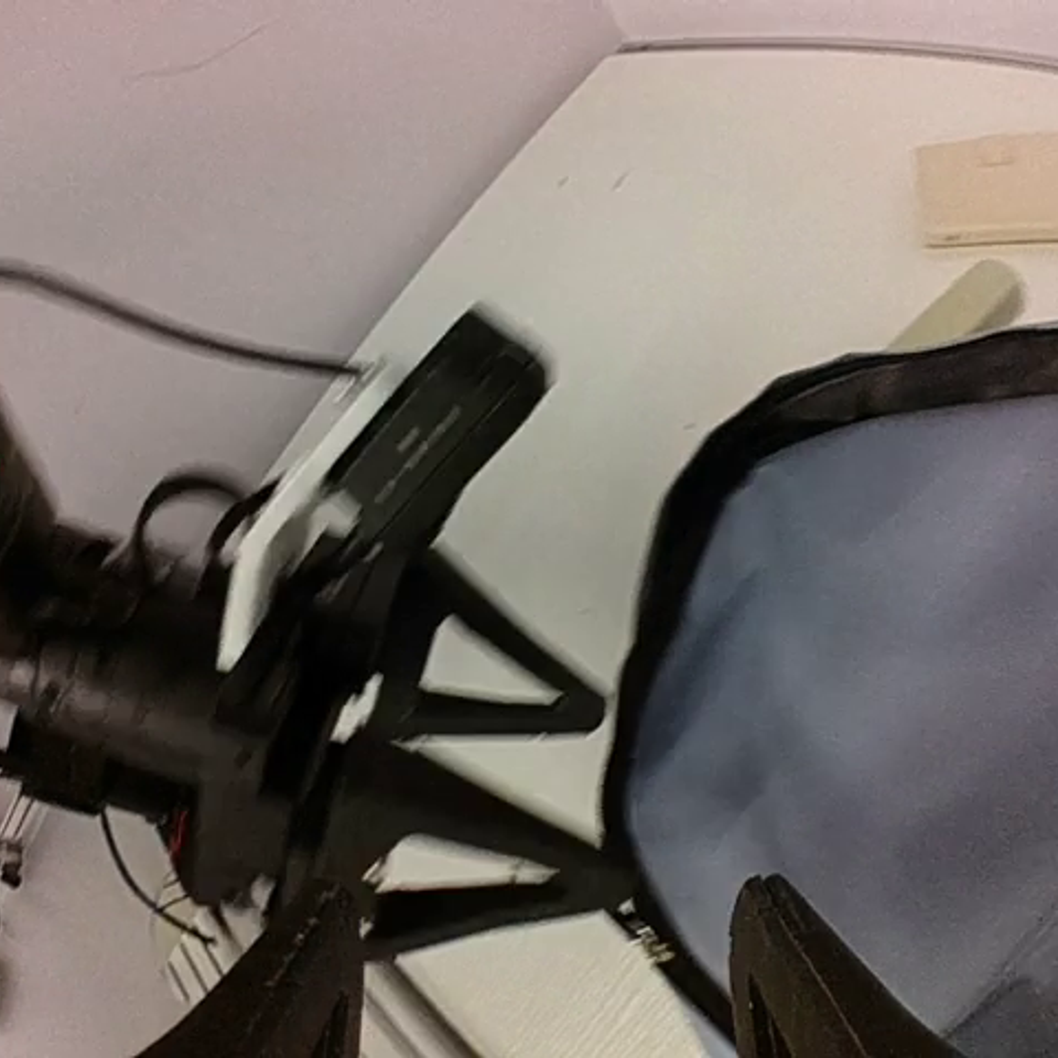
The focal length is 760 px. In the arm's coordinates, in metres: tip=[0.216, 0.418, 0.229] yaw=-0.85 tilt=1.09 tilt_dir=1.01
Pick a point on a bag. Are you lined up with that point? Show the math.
Bag: at (1010, 662)
Spot straight below the gripper: (837, 918)
Offset right in the picture: about 0.077 m
Offset up in the picture: about 0.062 m
Picture right, in the arm's axes = (cos(yaw), sin(yaw)) = (cos(-0.85), sin(-0.85)) = (0.660, -0.751)
Picture up, in the arm's axes = (-sin(yaw), cos(yaw)) = (0.751, 0.660)
Move = offset right * picture right + offset up * picture up = 0.077 * (0.660, -0.751) + 0.062 * (0.751, 0.660) = (0.097, -0.017) m
New position = tip + move = (0.216, 0.418) + (0.097, -0.017) = (0.313, 0.401) m
Length of the move = sqrt(0.097^2 + (-0.017)^2) = 0.098 m
Lined up (within 0.02 m)? 0.098 >= 0.02, so no
